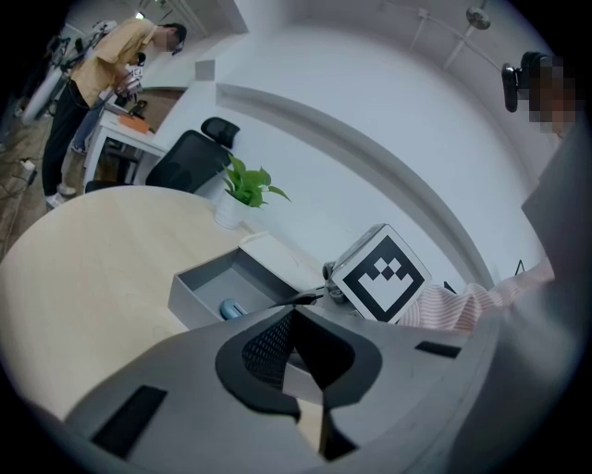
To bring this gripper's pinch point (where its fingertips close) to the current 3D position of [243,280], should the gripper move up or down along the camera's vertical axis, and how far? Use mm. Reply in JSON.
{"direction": "down", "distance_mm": 33}

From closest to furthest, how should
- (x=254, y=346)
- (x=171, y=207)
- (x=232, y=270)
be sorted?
(x=254, y=346), (x=232, y=270), (x=171, y=207)

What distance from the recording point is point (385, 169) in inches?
30.45

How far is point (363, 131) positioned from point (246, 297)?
3.086ft

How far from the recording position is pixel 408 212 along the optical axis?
2.509ft

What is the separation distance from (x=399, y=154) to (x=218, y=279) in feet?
3.207

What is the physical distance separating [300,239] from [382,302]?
81.5 cm

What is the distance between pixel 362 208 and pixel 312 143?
21.70 inches

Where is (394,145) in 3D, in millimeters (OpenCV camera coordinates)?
(571, -513, 609)

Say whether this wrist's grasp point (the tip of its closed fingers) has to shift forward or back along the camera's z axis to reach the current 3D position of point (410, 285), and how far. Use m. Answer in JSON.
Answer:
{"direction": "back", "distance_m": 0.022}

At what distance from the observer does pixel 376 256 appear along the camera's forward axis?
0.321ft

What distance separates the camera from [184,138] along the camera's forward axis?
2.608ft

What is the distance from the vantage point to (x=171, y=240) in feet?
0.712

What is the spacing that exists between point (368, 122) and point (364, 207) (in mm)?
523

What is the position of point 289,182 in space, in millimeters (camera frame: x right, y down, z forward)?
(-26, -353, 893)

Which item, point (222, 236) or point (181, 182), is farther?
point (181, 182)

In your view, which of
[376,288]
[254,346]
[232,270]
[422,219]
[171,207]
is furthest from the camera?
[422,219]

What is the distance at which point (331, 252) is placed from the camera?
87.2 centimetres

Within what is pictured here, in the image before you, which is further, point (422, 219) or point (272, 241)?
point (422, 219)

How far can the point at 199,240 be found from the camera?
278 millimetres

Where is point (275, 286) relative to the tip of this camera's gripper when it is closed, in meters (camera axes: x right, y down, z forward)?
(-0.042, 0.038, 0.132)

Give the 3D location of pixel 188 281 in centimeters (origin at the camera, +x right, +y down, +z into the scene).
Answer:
(-12.2, 5.3, 13.4)

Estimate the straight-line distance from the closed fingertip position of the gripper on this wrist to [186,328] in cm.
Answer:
13.9

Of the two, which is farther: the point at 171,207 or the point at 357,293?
the point at 171,207

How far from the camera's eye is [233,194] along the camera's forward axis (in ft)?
1.257

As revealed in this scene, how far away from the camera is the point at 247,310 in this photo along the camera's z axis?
0.649 feet

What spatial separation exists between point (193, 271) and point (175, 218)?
24.1 cm
